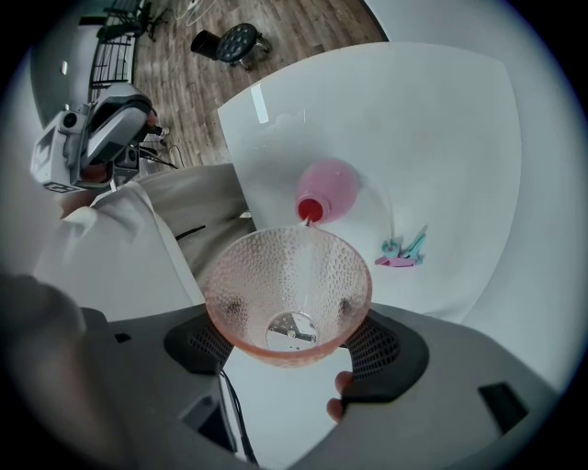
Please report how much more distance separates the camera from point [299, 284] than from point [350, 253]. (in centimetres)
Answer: About 2.8 centimeters
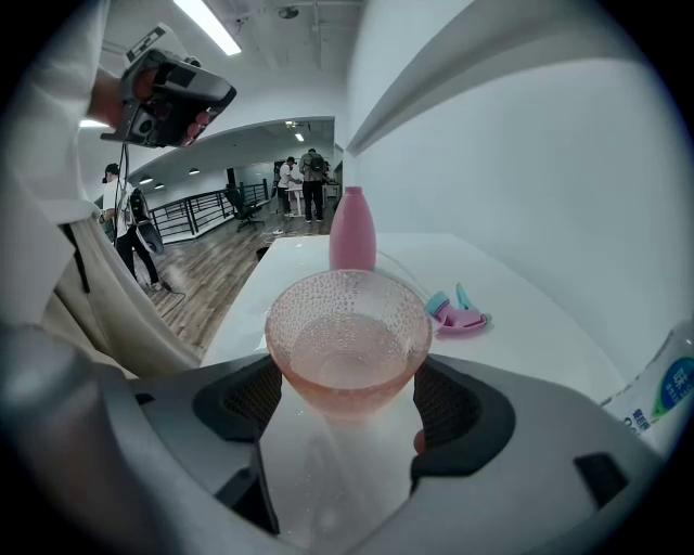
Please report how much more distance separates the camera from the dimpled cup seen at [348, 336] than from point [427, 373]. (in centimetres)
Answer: About 3.4 centimeters
